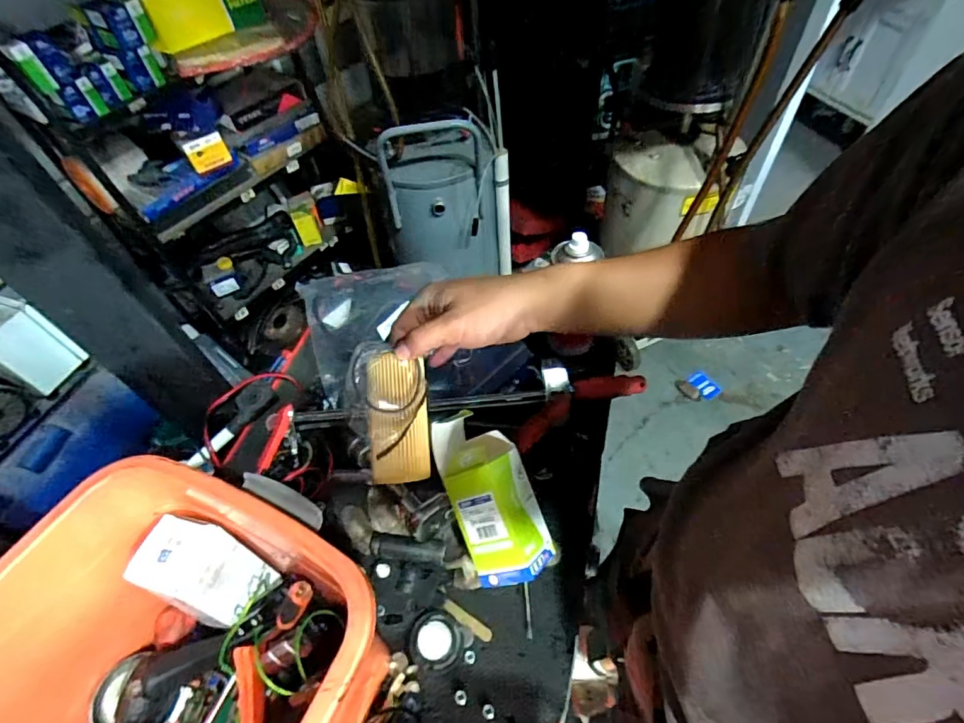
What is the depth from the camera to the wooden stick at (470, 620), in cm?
48.8
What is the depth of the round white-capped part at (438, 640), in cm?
47.2
